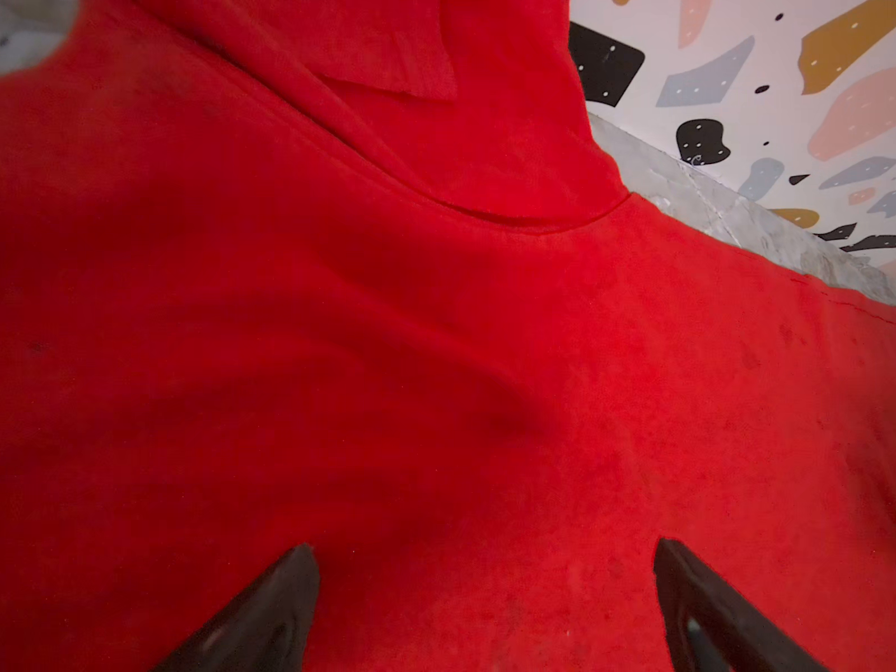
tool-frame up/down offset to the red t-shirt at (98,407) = 4.1 cm up.
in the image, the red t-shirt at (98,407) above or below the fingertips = Above.
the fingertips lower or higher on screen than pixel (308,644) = Higher.
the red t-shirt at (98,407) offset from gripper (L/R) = 8.2 cm to the left.
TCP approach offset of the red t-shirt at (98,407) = 0.7 cm.
